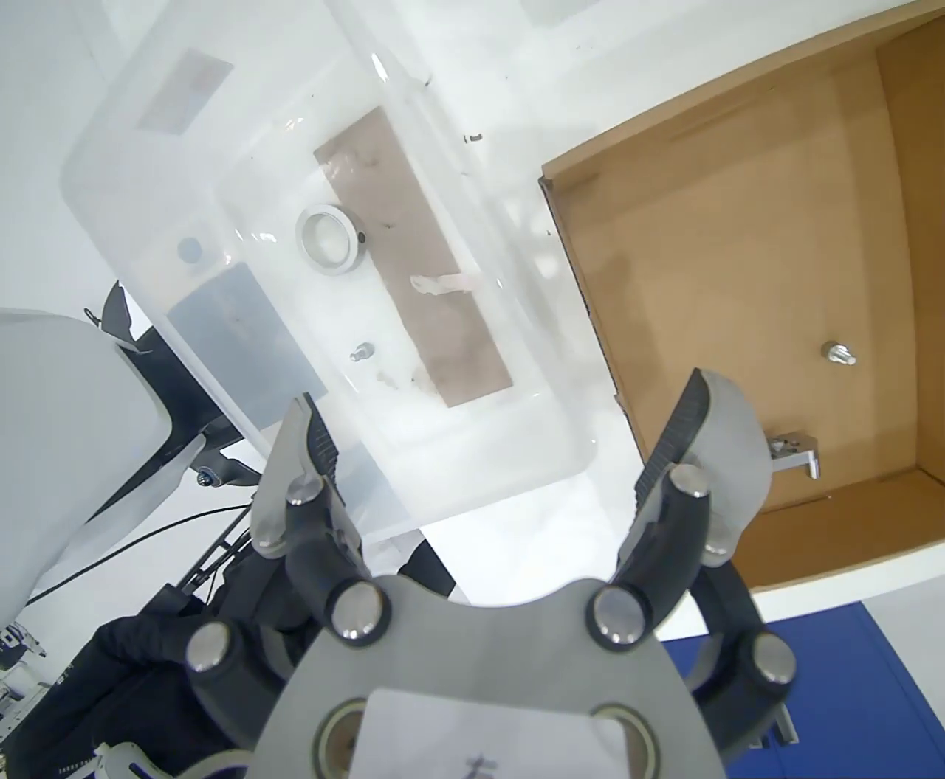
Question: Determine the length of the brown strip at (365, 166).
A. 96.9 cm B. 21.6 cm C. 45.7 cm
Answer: B.

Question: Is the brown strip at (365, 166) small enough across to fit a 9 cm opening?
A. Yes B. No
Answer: A.

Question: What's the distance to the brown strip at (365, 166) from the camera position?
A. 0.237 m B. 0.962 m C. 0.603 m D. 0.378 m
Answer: A.

